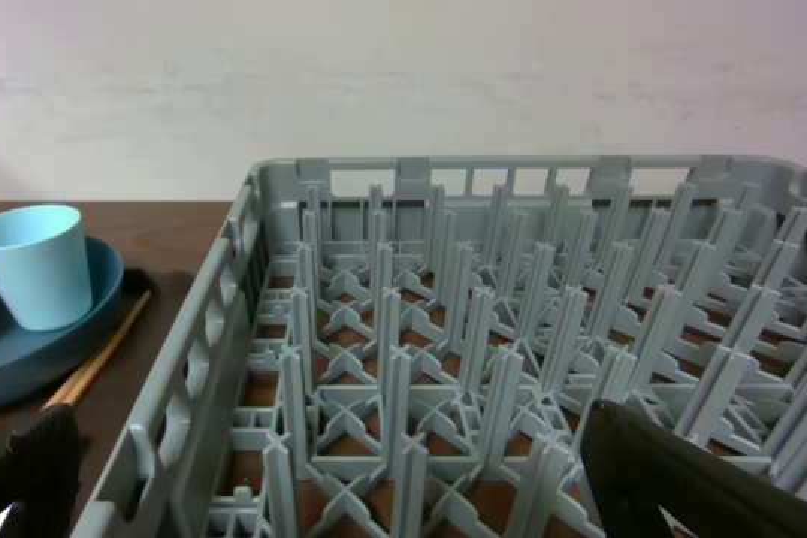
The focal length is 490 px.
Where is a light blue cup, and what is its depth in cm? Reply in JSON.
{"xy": [9, 233], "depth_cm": 37.7}
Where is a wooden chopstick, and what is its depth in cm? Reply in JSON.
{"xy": [79, 386], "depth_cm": 32.8}
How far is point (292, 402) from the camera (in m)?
0.25
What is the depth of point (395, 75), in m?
0.54
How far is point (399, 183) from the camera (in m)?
0.46
